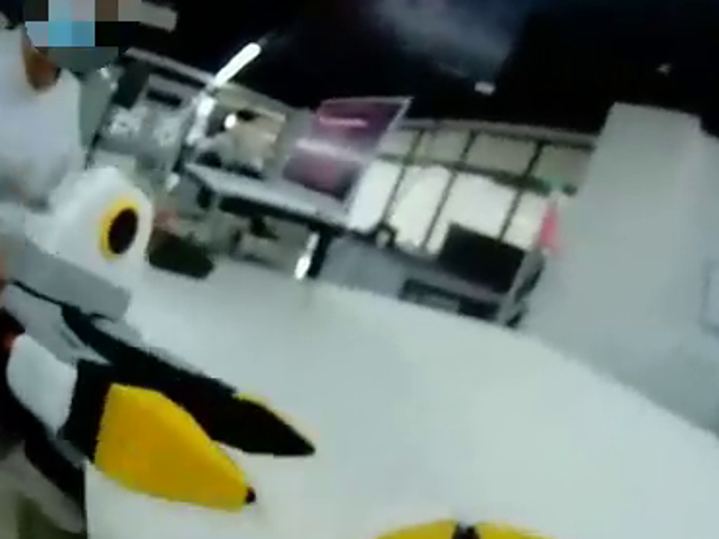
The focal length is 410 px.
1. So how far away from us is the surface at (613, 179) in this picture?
258.6 centimetres
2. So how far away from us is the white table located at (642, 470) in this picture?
37.4 centimetres
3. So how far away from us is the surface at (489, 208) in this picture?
422.6 centimetres
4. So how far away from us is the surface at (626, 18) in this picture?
195.5 centimetres
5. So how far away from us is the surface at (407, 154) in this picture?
539.4 centimetres
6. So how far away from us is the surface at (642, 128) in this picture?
246.9 centimetres
